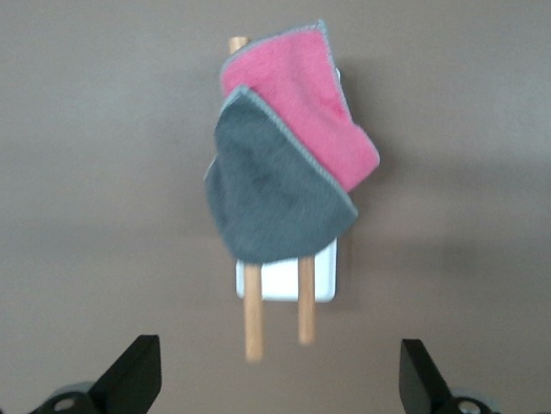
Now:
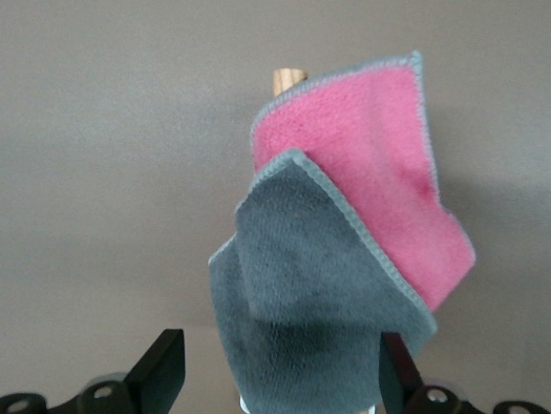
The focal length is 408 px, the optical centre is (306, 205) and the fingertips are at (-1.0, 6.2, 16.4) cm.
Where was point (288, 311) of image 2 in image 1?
[248, 187]
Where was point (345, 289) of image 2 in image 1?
[283, 172]
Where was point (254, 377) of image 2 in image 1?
[233, 232]
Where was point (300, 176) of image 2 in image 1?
[247, 101]
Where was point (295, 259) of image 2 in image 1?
[250, 154]
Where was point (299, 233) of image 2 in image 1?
[250, 138]
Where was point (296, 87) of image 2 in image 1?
[243, 48]
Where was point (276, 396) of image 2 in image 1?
[246, 239]
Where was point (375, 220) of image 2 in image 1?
[298, 127]
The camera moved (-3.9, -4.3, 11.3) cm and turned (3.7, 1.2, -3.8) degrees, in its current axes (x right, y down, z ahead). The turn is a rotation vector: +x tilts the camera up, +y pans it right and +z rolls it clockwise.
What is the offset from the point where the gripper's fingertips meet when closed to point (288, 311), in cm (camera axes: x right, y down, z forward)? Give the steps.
Same point in image 1: (248, 187)
Lens distortion: small
Without the rotation = (248, 187) rotated by (-3.7, -1.2, 3.8) degrees = (240, 209)
Shift in y = 209 - 311 = -102 px
Pixels from centre = 209 - 205 = 4 px
Depth = (focal length * move down - pixels from centre * move ahead) / shift = (408 * (-4.3) - 4 * 11.3) / (-102) = (-1754.4 - 45.2) / (-102) = -1799.6 / (-102) = 17.6 cm
Right of the camera = (x - centre x) * depth / focal length = (288 - 306) * 17.6 / 408 = -0.8 cm
Down from the camera = (y - centre y) * depth / focal length = (311 - 205) * 17.6 / 408 = 4.6 cm
From the fingertips = (right, down, depth) - fingertips = (-0.8, 4.6, 17.6) - (-1.0, 6.2, 16.4) = (0.2, -1.6, 1.2) cm
Between the fingers? maybe
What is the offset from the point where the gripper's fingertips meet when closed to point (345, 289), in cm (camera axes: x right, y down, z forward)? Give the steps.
Same point in image 1: (283, 172)
Lens distortion: small
Without the rotation = (283, 172) rotated by (-3.7, -1.2, 3.8) degrees = (276, 197)
Shift in y = 197 - 289 = -92 px
Pixels from centre = 197 - 205 = -8 px
Depth = (focal length * move down - pixels from centre * move ahead) / shift = (408 * (-4.3) - (-8) * 11.3) / (-92) = (-1754.4 - (-90.4)) / (-92) = -1664 / (-92) = 18.1 cm
Right of the camera = (x - centre x) * depth / focal length = (345 - 306) * 18.1 / 408 = 1.7 cm
Down from the camera = (y - centre y) * depth / focal length = (289 - 205) * 18.1 / 408 = 3.7 cm
From the fingertips = (right, down, depth) - fingertips = (1.7, 3.7, 18.1) - (-1.0, 6.2, 16.4) = (2.7, -2.5, 1.7) cm
Between the fingers? no
